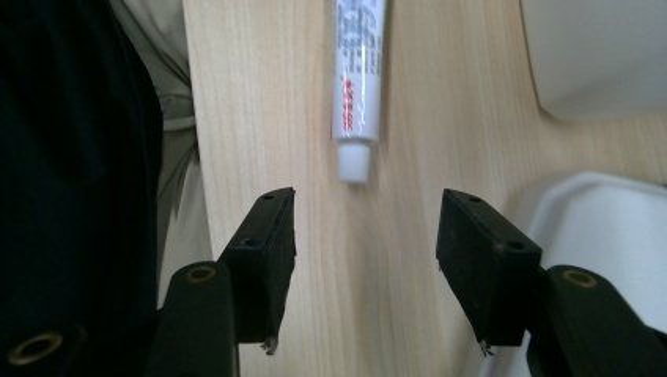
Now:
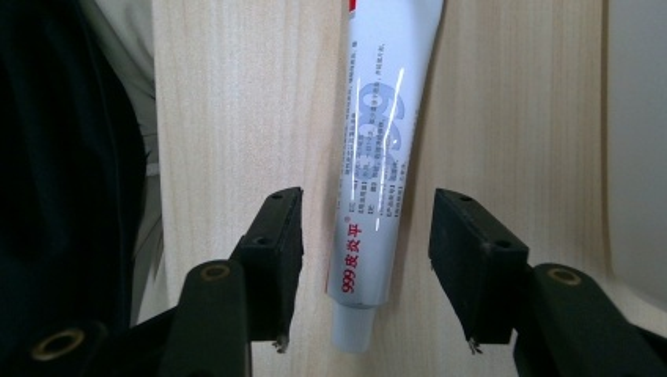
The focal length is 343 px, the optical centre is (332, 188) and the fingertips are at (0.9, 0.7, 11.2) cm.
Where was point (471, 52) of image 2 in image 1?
out of view
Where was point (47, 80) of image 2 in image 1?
[80, 43]
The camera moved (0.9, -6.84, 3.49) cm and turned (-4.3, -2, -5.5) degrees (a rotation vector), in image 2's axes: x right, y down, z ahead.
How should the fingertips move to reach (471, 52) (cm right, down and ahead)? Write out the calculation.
Same point in image 1: out of view, so can't triangulate
Depth by eye ≈ 12.2 cm
Right of the camera = (x - centre x) × depth / focal length = (471 - 332) × 12.2 / 343 = 4.9 cm
Down from the camera = (y - centre y) × depth / focal length = (52 - 188) × 12.2 / 343 = -4.8 cm
From the fingertips = (right, down, depth) - fingertips = (4.9, -4.8, 12.2) - (0.9, 0.7, 11.2) = (4.0, -5.5, 1.0) cm
Between the fingers? no
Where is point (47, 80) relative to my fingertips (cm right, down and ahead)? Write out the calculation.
Same point in image 1: (80, 43)
Lens distortion: small
Corrected for the turn = (80, 43) rotated by (4.3, 2, 5.5) degrees = (105, -8)
Disparity in y = -8 - 80 = -88 px
Pixels from centre = -8 - 188 = -196 px
Depth = (focal length × move down - pixels from centre × move ahead) / disparity = (343 × (-6.84) - (-196) × 3.49) / (-88) = (-2346.12 - (-684.04)) / (-88) = -1662.08 / (-88) = 18.9 cm
Right of the camera ≈ -15.9 cm
Down from the camera ≈ -6.0 cm
From the fingertips = (right, down, depth) - fingertips = (-15.9, -6.0, 18.9) - (0.9, 0.7, 11.2) = (-16.8, -6.7, 7.7) cm
Between the fingers? no
